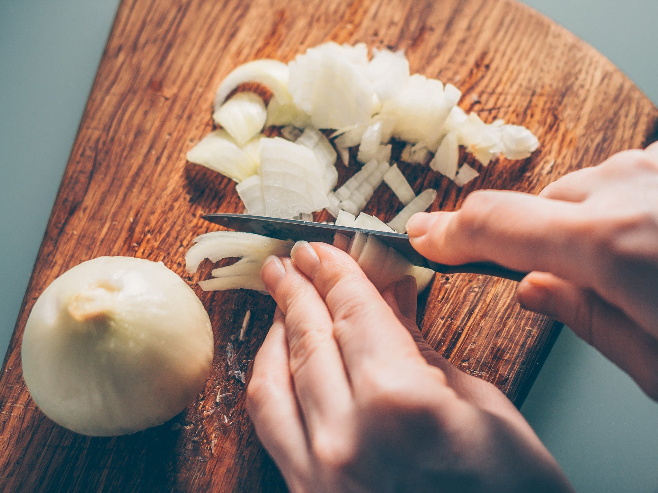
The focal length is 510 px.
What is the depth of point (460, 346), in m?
0.23
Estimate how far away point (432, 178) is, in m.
0.24
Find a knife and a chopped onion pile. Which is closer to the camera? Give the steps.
Knife: pixel (331, 229), depth ≈ 19.9 cm
Chopped onion pile: pixel (353, 123), depth ≈ 23.5 cm
Compare the depths: 19.9 < 23.5
Closer: knife
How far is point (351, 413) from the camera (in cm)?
14.9
